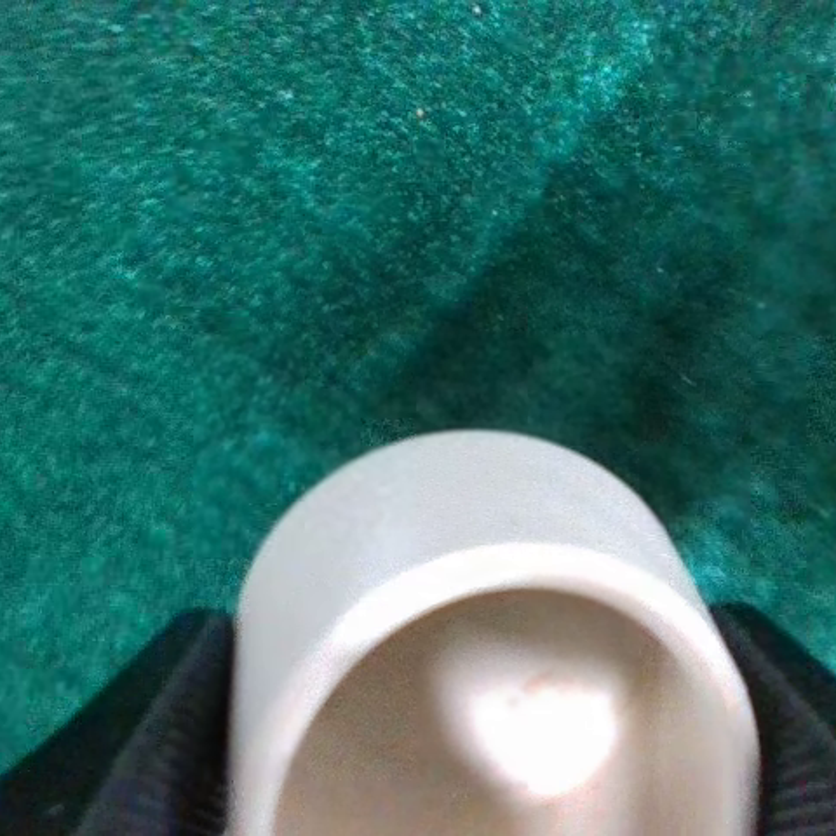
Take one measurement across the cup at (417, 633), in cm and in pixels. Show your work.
Actual size ≈ 4.5 cm
Opposite edges: (239, 633), (716, 633)
Size in the image = 716 − 239 = 477 px
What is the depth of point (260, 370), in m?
0.18
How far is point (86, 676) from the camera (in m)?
0.20
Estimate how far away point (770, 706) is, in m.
0.10
